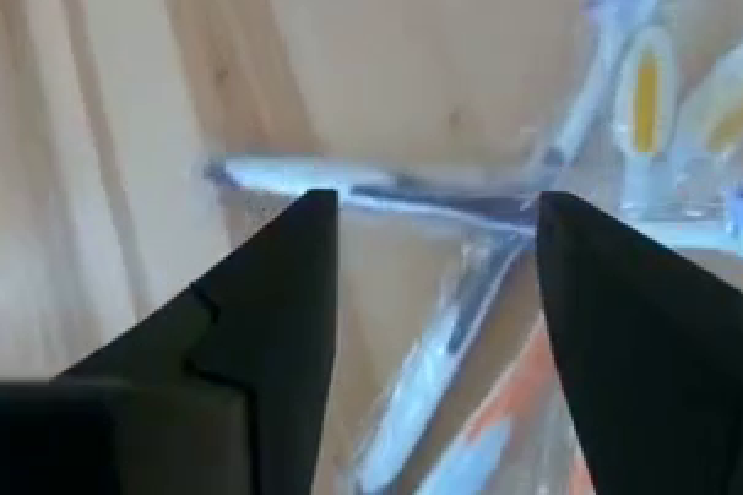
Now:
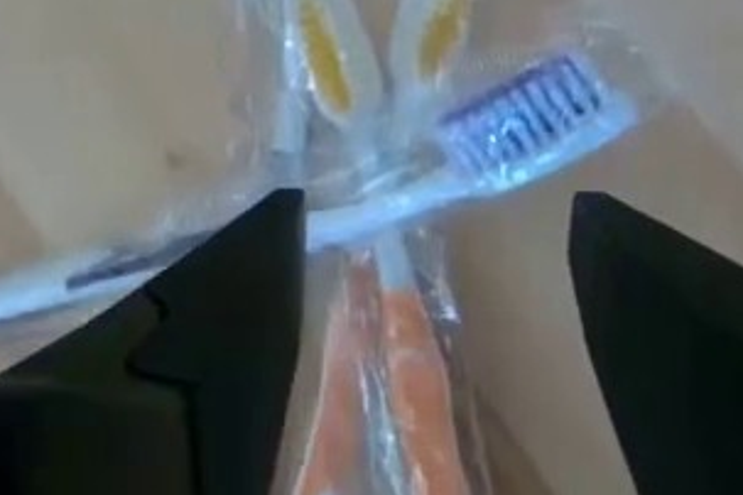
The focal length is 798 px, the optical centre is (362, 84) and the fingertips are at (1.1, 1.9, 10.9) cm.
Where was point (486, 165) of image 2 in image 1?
out of view
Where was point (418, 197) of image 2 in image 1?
[670, 234]
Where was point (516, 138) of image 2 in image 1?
out of view
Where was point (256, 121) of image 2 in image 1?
[553, 121]
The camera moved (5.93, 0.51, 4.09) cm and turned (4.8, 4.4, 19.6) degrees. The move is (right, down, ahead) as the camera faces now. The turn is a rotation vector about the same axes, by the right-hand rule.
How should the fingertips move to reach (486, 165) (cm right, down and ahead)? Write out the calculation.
In image 1: out of view, so can't triangulate
Estimated depth ≈ 13.3 cm
Right of the camera = (x - centre x) × depth / focal length = (486 - 362) × 13.3 / 798 = 2.1 cm
Down from the camera = (y - centre y) × depth / focal length = (165 - 84) × 13.3 / 798 = 1.3 cm
From the fingertips = (right, down, depth) - fingertips = (2.1, 1.3, 13.3) - (1.1, 1.9, 10.9) = (1.0, -0.6, 2.4) cm
Between the fingers? no
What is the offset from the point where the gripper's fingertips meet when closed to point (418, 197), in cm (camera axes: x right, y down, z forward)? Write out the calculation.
In image 1: (670, 234)
Lens distortion: small
With the camera's turn undone = (670, 234) rotated by (-4.8, -4.4, -19.6) degrees = (649, 197)
Disparity in x = 649 - 418 = 231 px
Pixels from centre = 649 - 362 = 287 px
Depth = (focal length × move right - pixels from centre × move ahead) / disparity = (798 × 5.93 - 287 × 4.09) / 231 = (4732.14 - 1173.83) / 231 = 3558.31 / 231 = 15.4 cm
Right of the camera = (x - centre x) × depth / focal length = (418 - 362) × 15.4 / 798 = 1.1 cm
Down from the camera = (y - centre y) × depth / focal length = (197 - 84) × 15.4 / 798 = 2.2 cm
From the fingertips = (right, down, depth) - fingertips = (1.1, 2.2, 15.4) - (1.1, 1.9, 10.9) = (0.0, 0.3, 4.5) cm
Between the fingers? no
